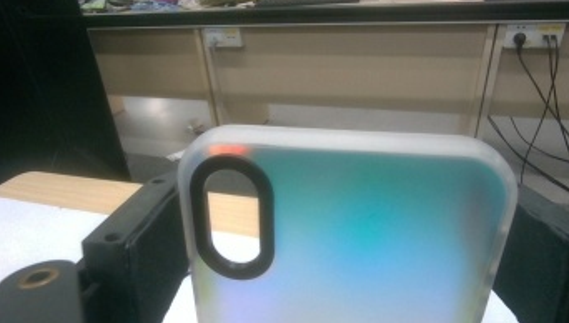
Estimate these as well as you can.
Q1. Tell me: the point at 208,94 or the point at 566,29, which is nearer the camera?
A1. point at 566,29

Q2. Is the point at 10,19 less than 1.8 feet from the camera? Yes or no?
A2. No

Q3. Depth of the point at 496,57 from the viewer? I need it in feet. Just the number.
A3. 4.2

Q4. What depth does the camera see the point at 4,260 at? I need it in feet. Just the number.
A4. 1.3

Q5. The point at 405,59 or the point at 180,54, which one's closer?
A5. point at 405,59

